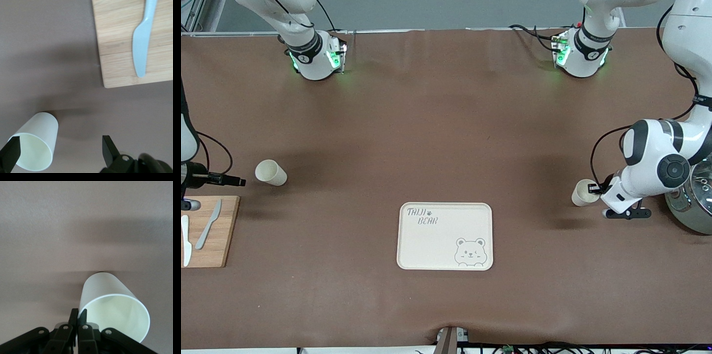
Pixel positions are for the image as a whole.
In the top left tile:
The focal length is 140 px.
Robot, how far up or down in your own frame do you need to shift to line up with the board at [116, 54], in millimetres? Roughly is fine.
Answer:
Up by 104 millimeters.
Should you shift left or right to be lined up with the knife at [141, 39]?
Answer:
Right.
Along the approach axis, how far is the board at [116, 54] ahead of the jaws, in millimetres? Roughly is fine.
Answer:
62 millimeters.
